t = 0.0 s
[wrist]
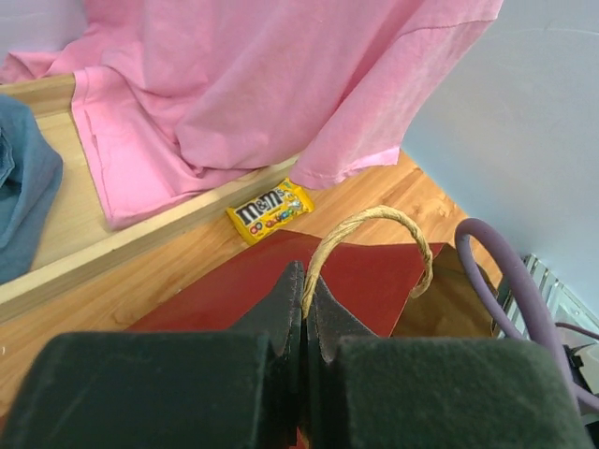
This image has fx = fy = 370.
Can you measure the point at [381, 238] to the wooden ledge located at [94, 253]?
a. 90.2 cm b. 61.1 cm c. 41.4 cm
c.
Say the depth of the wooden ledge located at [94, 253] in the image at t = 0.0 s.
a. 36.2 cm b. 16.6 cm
a.
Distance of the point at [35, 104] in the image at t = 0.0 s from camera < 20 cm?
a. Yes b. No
b.
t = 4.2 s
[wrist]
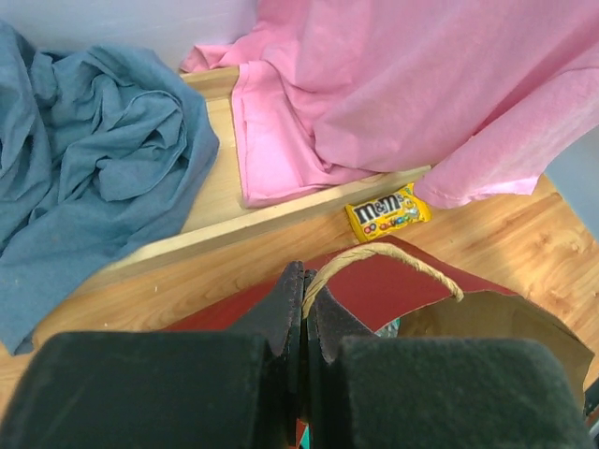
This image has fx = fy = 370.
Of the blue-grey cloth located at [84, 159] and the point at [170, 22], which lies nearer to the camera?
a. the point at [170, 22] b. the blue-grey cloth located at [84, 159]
b.
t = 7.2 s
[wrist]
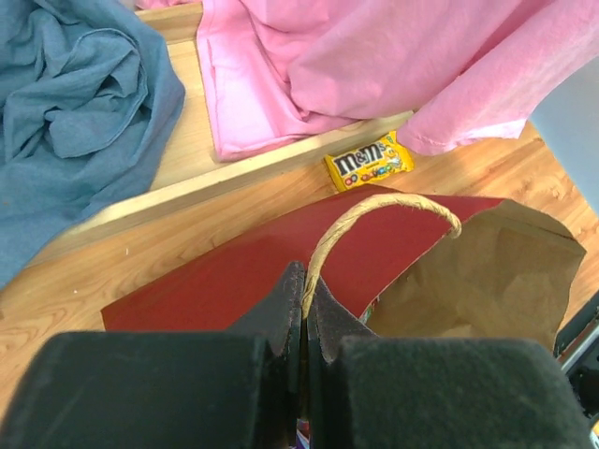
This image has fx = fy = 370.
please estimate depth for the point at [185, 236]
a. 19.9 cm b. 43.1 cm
b.
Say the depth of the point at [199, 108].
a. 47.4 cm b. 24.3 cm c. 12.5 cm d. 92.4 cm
a.
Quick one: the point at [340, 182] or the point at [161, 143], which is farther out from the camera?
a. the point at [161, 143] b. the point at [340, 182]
b.
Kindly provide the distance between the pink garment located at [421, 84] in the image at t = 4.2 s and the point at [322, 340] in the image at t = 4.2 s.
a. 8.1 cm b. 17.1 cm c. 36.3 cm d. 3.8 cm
c.
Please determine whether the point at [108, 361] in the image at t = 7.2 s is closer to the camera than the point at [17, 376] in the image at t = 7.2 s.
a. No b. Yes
b.
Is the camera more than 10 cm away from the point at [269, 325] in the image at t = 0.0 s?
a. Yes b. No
b.
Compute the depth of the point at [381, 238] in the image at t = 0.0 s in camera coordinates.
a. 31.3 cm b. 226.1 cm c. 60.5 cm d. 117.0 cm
c.
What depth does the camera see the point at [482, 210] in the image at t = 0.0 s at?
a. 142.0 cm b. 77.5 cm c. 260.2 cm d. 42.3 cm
b.
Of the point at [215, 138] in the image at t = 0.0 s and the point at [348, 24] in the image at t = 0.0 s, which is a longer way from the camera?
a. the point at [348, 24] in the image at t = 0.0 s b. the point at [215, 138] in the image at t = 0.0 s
b.
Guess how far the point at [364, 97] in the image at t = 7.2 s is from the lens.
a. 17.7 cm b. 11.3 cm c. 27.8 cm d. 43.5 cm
d.
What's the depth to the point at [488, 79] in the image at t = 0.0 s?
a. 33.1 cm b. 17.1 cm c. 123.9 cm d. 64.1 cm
d.
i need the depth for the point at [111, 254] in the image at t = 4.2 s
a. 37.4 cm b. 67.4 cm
a.
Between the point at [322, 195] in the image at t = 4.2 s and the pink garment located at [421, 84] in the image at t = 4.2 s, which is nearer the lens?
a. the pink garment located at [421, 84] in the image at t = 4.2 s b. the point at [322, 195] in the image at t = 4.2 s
a.
